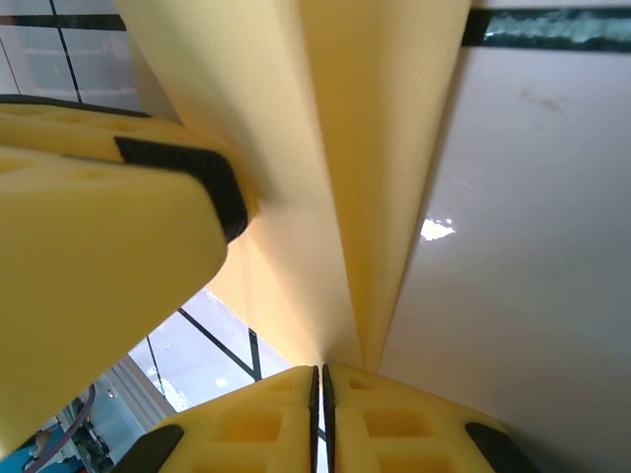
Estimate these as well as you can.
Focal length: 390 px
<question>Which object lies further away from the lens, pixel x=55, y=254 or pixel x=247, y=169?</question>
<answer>pixel x=247, y=169</answer>
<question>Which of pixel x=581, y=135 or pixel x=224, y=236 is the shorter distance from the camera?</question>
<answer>pixel x=581, y=135</answer>
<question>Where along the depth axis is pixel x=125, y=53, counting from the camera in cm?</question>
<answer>10.9cm</answer>
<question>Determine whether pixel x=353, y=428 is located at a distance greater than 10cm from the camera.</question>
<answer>nope</answer>
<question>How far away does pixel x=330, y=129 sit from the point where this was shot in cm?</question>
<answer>6.0cm</answer>
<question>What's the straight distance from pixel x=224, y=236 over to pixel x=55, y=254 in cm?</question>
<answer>2.3cm</answer>
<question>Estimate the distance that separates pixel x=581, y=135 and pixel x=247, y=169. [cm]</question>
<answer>5.5cm</answer>
